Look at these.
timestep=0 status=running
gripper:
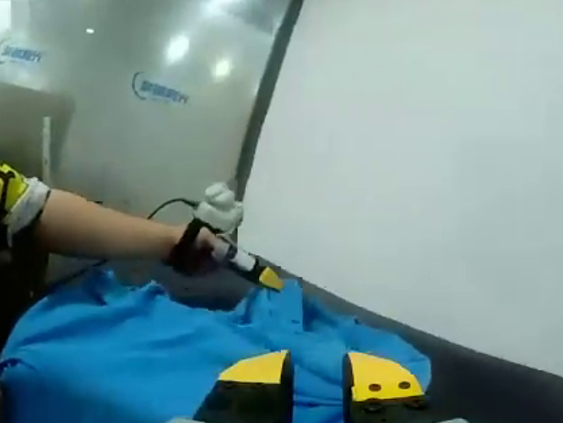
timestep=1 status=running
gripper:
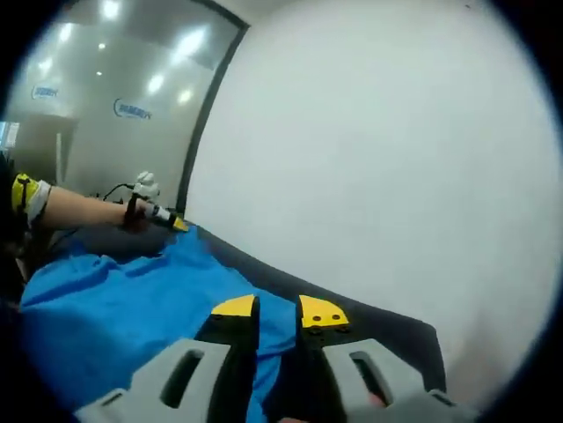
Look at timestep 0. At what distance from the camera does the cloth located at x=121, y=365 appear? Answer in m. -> 0.228
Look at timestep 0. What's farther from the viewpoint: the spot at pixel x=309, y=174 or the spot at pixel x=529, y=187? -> spot at pixel x=309, y=174
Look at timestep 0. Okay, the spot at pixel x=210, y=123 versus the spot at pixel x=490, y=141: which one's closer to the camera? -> spot at pixel x=490, y=141
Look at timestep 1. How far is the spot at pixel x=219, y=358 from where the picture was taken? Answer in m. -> 0.048
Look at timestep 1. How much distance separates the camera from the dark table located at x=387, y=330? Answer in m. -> 0.288
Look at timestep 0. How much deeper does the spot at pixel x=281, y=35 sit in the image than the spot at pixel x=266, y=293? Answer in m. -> 0.759
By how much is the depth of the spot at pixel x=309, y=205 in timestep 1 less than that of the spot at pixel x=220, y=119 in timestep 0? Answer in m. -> 0.588
